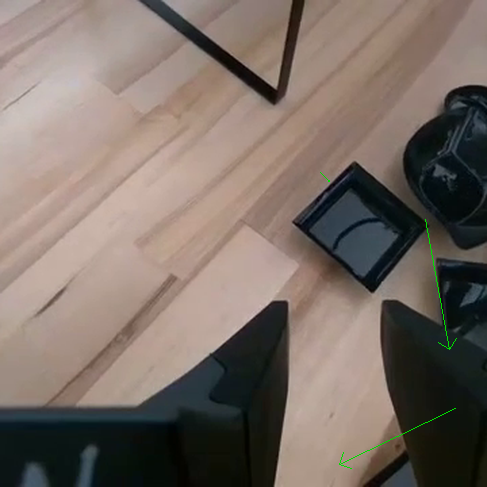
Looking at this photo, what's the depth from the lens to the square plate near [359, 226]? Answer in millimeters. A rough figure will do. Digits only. 272
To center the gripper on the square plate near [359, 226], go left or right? right
